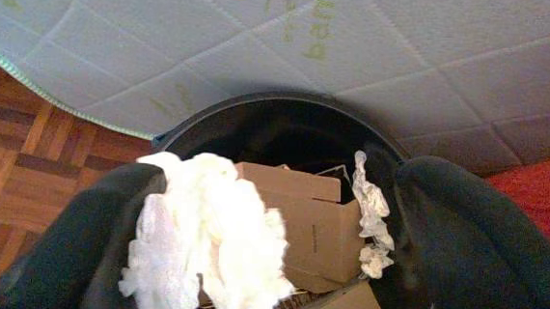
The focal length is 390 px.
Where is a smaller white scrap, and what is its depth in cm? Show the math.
Pixel: (374, 261)
Edges: (361, 215), (389, 212)
Size in the image = √((389 − 361)² + (215 − 212)²) = 28 px
Actual size ≈ 2.8 cm
Distance = focal length × actual size / size in the image = 390 × 2.8 / 28 = 39.0 cm
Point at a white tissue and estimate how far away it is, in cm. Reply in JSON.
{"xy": [209, 228], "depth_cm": 9.8}
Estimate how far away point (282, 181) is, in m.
0.435
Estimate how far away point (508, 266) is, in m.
0.063
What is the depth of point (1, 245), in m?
0.656
